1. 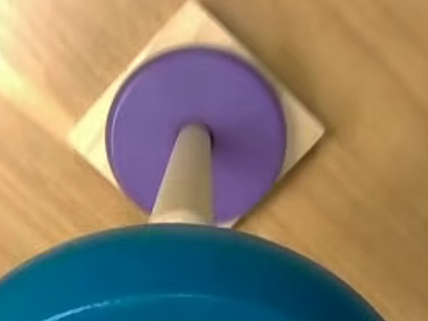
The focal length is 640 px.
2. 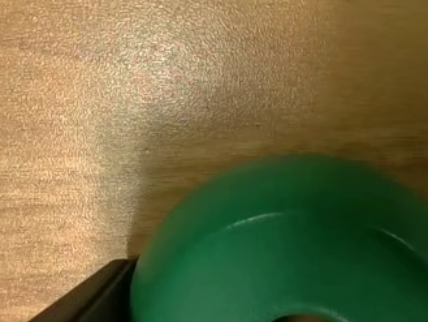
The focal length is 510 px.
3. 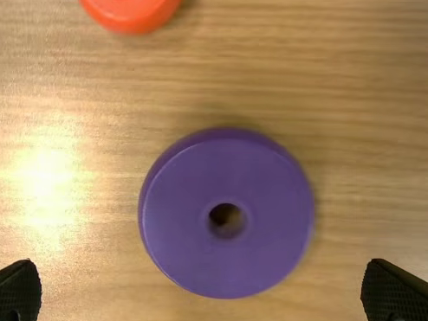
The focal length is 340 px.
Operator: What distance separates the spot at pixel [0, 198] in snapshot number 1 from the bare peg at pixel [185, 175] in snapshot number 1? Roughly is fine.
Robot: They're about 6 inches apart.
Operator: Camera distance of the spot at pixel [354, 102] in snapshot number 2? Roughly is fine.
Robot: Maybe 3 inches.
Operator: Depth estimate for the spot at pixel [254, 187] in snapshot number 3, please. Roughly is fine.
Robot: It's roughly 5 inches from the lens.
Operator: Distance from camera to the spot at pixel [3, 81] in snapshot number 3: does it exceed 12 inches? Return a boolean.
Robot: False
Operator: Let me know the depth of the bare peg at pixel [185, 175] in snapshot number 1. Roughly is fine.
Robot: It's about 8 inches away.
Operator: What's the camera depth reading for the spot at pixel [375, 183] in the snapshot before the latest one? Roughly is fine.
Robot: 3 inches from the camera.
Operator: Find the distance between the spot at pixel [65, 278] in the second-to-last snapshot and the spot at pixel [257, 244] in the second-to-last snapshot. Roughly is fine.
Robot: About 2 inches apart.
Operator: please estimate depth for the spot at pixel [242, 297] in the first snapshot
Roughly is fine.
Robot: I'd estimate 3 inches.
